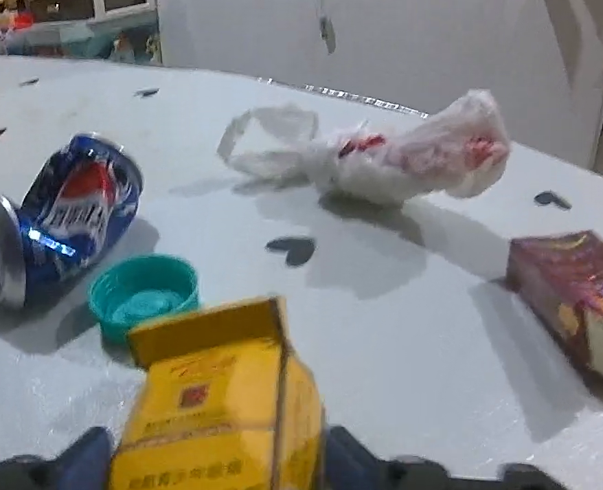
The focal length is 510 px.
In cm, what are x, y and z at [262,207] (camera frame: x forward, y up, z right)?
(31.2, 2.3, -2.3)

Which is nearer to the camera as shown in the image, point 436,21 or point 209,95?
point 209,95

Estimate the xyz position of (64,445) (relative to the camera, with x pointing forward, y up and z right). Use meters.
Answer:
(0.165, -0.074, -0.087)

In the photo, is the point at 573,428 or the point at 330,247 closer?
the point at 573,428

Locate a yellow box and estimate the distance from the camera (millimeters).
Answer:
(220, 438), 109 millimeters

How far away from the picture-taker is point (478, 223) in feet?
0.980

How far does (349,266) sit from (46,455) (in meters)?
0.168

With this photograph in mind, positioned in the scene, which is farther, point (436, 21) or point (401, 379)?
point (436, 21)

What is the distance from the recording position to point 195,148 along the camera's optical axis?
392mm

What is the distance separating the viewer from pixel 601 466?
0.156m

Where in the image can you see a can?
[55,218]

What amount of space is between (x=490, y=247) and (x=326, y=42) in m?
0.905

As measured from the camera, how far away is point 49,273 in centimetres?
21.4

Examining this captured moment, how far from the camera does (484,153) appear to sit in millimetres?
241

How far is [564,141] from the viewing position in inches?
33.42

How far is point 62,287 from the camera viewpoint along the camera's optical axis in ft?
0.800

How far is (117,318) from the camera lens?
0.221m

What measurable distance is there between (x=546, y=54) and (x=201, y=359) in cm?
89.2

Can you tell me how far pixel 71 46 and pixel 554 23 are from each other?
1087 millimetres
